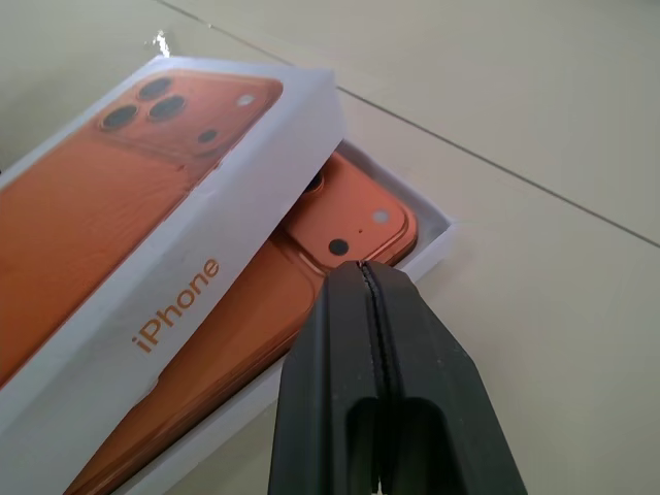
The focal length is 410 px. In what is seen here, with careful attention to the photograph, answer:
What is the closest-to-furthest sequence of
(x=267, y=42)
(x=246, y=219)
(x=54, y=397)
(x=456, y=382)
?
(x=456, y=382) → (x=54, y=397) → (x=246, y=219) → (x=267, y=42)

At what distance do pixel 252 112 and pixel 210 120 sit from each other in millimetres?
14

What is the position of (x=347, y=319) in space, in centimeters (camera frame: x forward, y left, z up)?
(6.9, -0.4, -1.2)

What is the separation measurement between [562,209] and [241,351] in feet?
0.496

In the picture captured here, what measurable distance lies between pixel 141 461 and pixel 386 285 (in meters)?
0.085

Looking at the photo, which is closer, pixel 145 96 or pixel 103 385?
pixel 103 385

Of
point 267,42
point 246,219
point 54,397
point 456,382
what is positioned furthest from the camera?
point 267,42

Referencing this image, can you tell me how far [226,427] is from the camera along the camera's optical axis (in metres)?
0.121

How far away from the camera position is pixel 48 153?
16.1cm

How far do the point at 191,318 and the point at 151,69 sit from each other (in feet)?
0.408

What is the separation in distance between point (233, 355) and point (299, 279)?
3.2cm

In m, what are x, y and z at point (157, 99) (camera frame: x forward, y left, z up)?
(0.159, 0.066, 0.058)

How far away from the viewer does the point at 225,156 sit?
128 millimetres

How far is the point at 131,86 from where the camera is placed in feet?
0.571

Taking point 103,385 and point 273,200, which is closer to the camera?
point 103,385

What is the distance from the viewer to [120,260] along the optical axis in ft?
0.353

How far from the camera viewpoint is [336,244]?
5.63 inches

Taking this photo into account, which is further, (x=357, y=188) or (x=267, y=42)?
(x=267, y=42)

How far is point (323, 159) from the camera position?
0.500 ft

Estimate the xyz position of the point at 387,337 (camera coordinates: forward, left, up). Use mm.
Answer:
(66, -10, -15)

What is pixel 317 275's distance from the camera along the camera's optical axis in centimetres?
13.8

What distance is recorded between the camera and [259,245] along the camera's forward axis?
133mm

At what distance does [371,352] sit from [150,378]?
0.073 m
